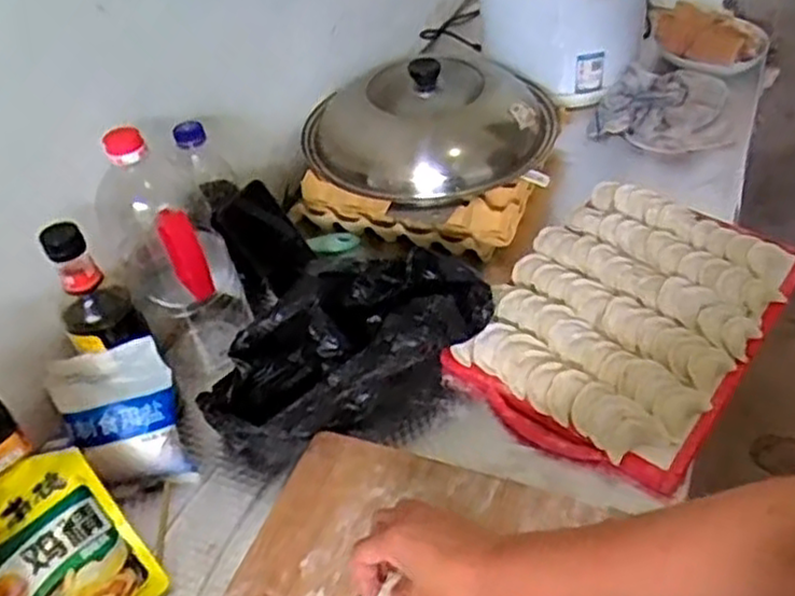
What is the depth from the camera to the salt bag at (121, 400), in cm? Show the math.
Opposite edges: (136, 338), (175, 481)
Actual size across the view: about 13.9 cm
Apparent size = sqrt((175 - 136)^2 + (481 - 338)^2) = 148 px
Focal length: about 750 px
Distance from the camera = focal length * actual size / apparent size = 750 * 13.9 / 148 = 70.4 cm
